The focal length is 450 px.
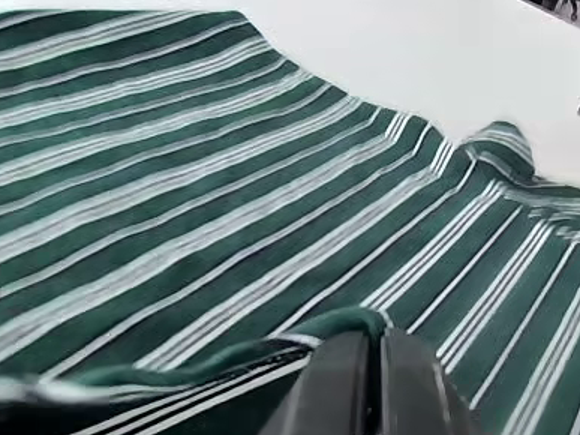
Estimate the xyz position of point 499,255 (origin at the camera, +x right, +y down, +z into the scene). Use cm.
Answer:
(11.1, 1.9, 22.8)

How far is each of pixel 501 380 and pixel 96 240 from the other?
0.171 meters

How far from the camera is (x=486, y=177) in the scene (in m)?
0.285

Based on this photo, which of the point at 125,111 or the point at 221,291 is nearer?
the point at 221,291

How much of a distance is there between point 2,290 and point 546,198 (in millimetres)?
288

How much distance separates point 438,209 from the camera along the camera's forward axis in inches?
9.82

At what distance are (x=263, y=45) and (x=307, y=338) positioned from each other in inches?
11.73

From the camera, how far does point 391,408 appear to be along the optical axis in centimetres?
5.7

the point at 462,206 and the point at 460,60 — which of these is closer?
the point at 462,206

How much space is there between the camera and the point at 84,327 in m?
0.161

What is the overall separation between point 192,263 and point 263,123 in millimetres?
118

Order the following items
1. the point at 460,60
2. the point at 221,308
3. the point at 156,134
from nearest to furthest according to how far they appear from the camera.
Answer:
the point at 221,308, the point at 156,134, the point at 460,60

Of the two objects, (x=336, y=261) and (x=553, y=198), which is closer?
(x=336, y=261)

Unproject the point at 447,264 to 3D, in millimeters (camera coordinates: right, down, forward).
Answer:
(78, 23, 216)

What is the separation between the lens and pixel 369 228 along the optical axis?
0.226m

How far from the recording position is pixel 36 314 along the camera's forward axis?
0.162m

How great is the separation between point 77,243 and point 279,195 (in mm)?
90

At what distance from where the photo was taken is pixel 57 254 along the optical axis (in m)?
0.183

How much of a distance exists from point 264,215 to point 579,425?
0.164m

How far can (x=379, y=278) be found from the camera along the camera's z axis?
201 mm

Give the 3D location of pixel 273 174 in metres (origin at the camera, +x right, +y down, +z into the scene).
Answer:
(-0.008, -0.021, 0.245)

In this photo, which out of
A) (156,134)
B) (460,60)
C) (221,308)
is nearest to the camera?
(221,308)

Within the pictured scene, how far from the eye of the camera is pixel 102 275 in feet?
0.587
